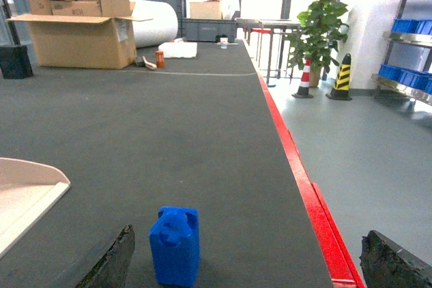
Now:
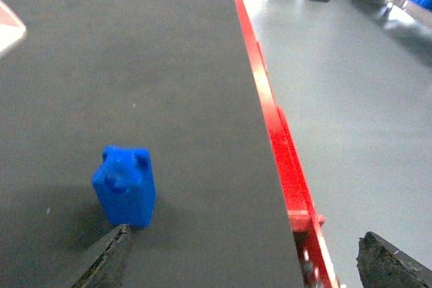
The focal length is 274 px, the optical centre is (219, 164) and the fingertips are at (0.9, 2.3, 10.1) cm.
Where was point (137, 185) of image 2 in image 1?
[187, 239]
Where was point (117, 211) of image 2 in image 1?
[166, 268]
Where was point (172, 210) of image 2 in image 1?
[215, 272]
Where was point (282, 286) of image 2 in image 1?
out of view
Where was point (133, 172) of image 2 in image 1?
[185, 227]
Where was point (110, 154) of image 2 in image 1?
[166, 211]
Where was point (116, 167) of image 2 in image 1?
[170, 221]
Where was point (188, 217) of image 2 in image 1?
[230, 279]
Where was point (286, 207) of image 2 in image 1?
[329, 273]
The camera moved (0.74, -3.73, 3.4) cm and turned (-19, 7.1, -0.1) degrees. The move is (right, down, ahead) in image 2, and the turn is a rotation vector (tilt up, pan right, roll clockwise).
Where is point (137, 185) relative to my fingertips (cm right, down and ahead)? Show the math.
In image 1: (187, 239)
Lens distortion: small
Without the rotation = (187, 239) rotated by (19, -7.1, 0.1) degrees = (153, 147)
Disparity in y = 147 - 185 = -38 px
Pixels from centre = 147 - 164 = -17 px
Depth = (focal length * move down - pixels from centre * move ahead) / disparity = (274 * (-3.73) - (-17) * 3.4) / (-38) = (-1022.02 - (-57.8)) / (-38) = -964.22 / (-38) = 25.4 cm
Right of the camera = (x - centre x) * depth / focal length = (137 - 219) * 25.4 / 274 = -7.6 cm
Down from the camera = (y - centre y) * depth / focal length = (185 - 164) * 25.4 / 274 = 1.9 cm
Offset = (right, down, depth) - fingertips = (-7.6, 1.9, 25.4) - (0.9, 2.3, 10.1) = (-8.5, -0.4, 15.3) cm
Between the fingers? no
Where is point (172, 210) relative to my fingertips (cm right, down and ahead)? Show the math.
In image 1: (215, 272)
Lens distortion: small
Without the rotation = (215, 272) rotated by (19, -7.1, 0.1) degrees = (182, 176)
Disparity in y = 176 - 210 = -34 px
Pixels from centre = 176 - 164 = 12 px
Depth = (focal length * move down - pixels from centre * move ahead) / disparity = (274 * (-3.73) - 12 * 3.4) / (-34) = (-1022.02 - 40.8) / (-34) = -1062.82 / (-34) = 31.3 cm
Right of the camera = (x - centre x) * depth / focal length = (172 - 219) * 31.3 / 274 = -5.4 cm
Down from the camera = (y - centre y) * depth / focal length = (210 - 164) * 31.3 / 274 = 5.3 cm
Offset = (right, down, depth) - fingertips = (-5.4, 5.3, 31.3) - (0.9, 2.3, 10.1) = (-6.3, 3.0, 21.2) cm
Between the fingers? no
